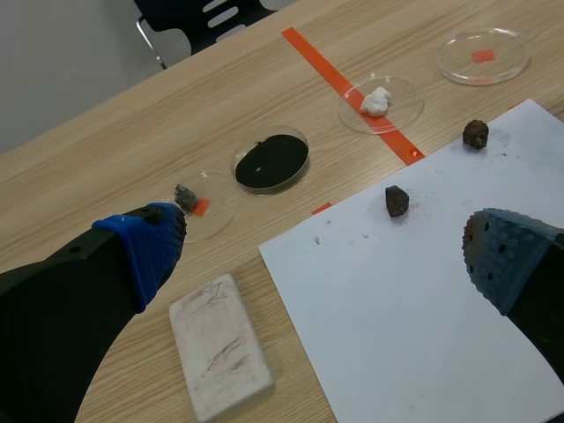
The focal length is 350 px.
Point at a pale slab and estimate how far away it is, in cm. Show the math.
Location: (220, 348)
Edge pixels: (192, 291), (237, 404)
Apparent size = √((237 - 192)² + (404 - 291)²) = 122 px
Real size ≈ 10.1 cm
Distance from the camera = focal length × real size / apparent size = 350 × 10.1 / 122 = 29.0 cm
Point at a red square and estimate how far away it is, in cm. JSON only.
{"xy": [482, 55], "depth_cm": 38.7}
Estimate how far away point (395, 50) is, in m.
0.433
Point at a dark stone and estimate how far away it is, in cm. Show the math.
Location: (397, 202)
Edge pixels: (397, 186), (397, 218)
Apparent size = 218 - 186 = 32 px
Real size ≈ 2.8 cm
Distance from the camera = focal length × real size / apparent size = 350 × 2.8 / 32 = 30.6 cm
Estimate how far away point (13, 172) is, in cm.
51.2
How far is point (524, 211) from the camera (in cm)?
28.0
